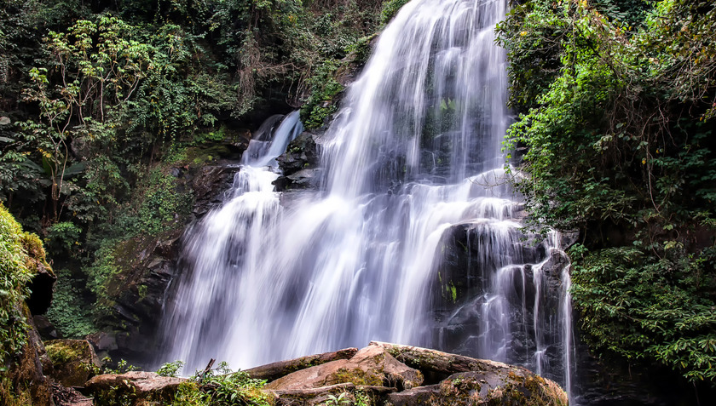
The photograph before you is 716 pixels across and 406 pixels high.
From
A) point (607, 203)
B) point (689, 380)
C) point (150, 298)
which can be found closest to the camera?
point (689, 380)

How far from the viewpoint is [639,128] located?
6.17m

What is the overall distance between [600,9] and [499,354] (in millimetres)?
7338

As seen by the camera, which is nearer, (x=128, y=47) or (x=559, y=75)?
(x=559, y=75)

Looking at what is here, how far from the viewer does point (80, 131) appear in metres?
12.0

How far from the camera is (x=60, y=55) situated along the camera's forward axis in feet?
41.4

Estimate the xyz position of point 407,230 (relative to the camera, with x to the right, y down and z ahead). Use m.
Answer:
(1.18, 0.65, 9.40)

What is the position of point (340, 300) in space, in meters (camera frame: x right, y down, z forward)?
(-0.39, 2.20, 8.80)

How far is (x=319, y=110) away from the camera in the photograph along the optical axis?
1397 centimetres

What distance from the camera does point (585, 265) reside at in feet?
20.3

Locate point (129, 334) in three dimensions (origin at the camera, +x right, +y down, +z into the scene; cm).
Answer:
(-642, 370, 1098)

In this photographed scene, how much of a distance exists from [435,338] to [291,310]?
3666 millimetres

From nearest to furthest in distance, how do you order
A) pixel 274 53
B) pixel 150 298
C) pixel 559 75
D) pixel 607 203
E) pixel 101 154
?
pixel 607 203
pixel 559 75
pixel 150 298
pixel 101 154
pixel 274 53

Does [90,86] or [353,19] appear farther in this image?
[353,19]

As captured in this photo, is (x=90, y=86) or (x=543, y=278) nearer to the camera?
(x=543, y=278)

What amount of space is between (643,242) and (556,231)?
1.48 metres

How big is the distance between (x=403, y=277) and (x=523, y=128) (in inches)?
209

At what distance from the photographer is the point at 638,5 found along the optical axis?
878cm

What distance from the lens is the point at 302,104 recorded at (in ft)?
51.3

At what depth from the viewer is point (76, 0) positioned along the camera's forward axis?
1419cm

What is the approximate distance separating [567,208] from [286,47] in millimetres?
13133

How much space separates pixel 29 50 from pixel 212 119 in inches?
247

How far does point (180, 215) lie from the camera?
42.4 ft
